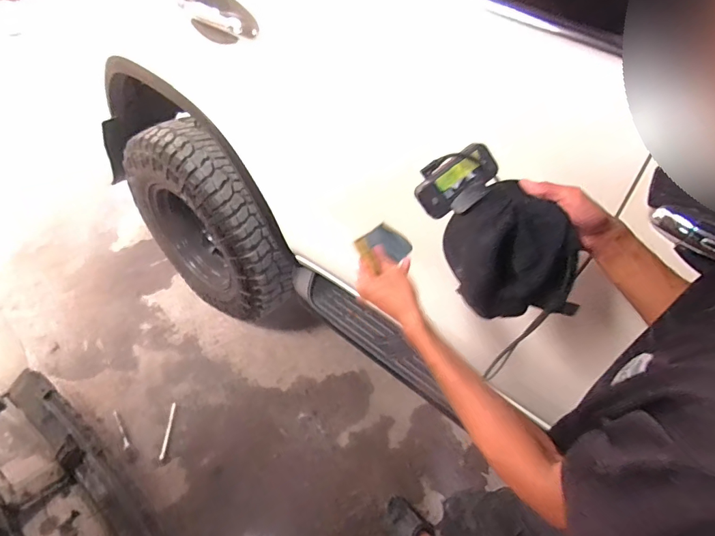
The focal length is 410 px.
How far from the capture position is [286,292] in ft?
4.54

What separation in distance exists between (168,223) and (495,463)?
59.14 inches

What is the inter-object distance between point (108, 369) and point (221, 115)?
3.576ft

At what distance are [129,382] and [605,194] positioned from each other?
160.7 cm

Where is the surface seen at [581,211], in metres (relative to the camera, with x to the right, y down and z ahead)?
(0.262, -0.066, 0.476)

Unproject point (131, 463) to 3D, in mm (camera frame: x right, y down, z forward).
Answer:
(-724, 626, 1304)

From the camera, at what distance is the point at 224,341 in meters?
1.68

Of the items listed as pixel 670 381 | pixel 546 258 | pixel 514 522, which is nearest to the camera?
pixel 670 381

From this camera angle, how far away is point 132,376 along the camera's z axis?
152.7cm

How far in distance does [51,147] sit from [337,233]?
1.83m

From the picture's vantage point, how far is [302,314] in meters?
1.41

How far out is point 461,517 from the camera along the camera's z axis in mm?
781

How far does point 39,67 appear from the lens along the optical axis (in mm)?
1935

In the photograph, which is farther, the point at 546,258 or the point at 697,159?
the point at 546,258

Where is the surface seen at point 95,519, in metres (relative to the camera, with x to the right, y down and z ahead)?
(-0.781, 0.750, 1.213)

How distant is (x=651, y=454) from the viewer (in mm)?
264

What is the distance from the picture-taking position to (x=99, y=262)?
1.91 meters

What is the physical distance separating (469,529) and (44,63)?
99.56 inches

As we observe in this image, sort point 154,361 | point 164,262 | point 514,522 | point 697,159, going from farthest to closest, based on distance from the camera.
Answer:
point 164,262
point 154,361
point 514,522
point 697,159

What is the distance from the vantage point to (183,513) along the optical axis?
1.23 metres

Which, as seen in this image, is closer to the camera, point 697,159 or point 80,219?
point 697,159

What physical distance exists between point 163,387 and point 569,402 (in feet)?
4.32
